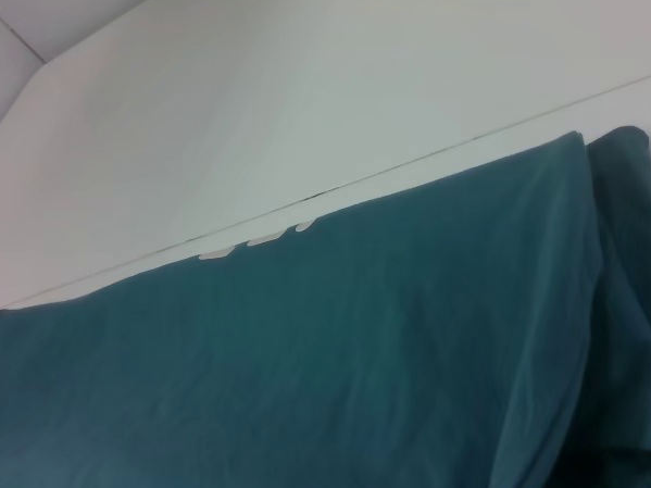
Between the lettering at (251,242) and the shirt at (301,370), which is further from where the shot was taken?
lettering

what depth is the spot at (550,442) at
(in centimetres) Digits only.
24.2

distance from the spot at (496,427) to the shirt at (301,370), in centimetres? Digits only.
11.5

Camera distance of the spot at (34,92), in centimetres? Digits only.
107.1

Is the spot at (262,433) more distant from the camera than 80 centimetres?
No

